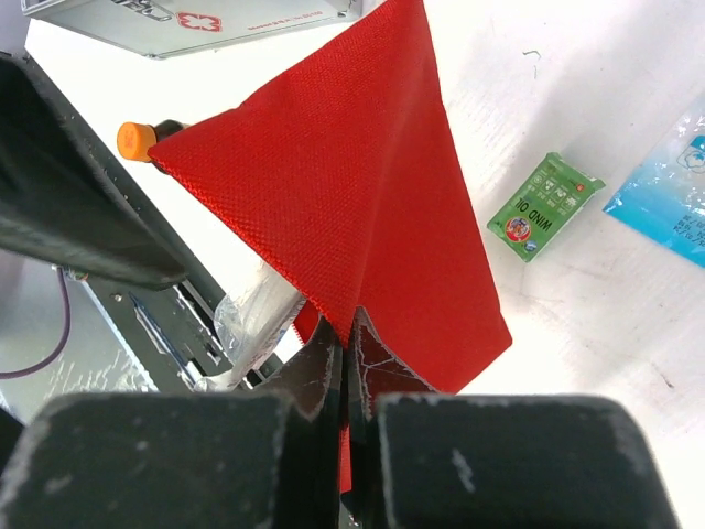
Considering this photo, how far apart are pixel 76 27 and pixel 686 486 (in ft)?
1.816

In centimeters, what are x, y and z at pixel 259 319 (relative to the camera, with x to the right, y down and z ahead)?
(-3.1, 1.8, 14.4)

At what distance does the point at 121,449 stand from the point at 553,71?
29.4cm

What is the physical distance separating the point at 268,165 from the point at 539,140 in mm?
206

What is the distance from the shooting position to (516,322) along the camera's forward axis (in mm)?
280

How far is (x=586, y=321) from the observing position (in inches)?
10.16

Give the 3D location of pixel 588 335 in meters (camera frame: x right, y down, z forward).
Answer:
(0.143, 0.042, 0.258)

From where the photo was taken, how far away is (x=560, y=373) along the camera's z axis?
0.880 feet

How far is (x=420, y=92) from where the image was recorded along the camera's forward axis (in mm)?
167

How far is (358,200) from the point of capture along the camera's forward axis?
0.130 meters

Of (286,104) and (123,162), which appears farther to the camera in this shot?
(123,162)

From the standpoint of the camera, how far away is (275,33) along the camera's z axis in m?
0.354

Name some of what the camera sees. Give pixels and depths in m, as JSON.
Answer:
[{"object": "red fabric pouch", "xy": [343, 187], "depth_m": 0.128}, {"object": "green sachet", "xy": [545, 205], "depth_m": 0.247}]

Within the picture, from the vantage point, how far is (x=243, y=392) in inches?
1.41

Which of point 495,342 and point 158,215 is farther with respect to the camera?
point 158,215

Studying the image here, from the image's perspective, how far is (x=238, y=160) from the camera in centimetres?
11.5

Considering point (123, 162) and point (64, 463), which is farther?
point (123, 162)

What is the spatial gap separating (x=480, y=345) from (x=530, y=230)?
75 millimetres
